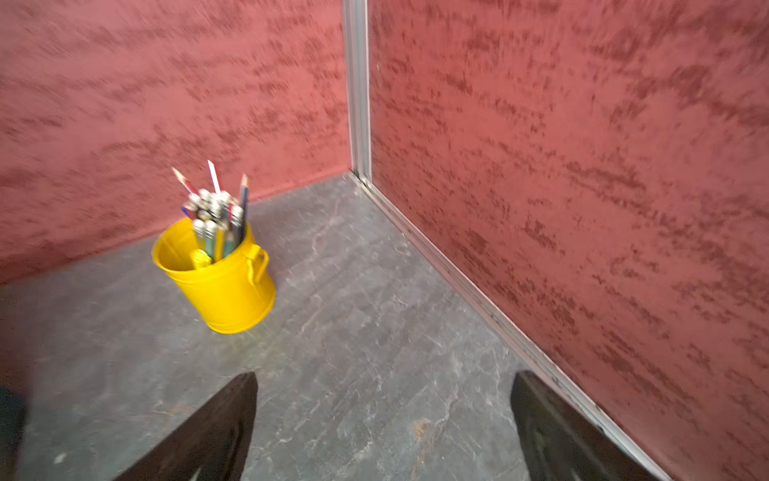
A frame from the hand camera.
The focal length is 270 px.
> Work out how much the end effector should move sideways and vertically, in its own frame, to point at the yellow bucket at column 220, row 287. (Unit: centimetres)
left: 17.4 / down: 8.8
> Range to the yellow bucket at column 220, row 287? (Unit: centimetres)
29.2
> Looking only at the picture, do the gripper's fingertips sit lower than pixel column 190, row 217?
yes
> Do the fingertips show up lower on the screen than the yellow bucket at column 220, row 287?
yes
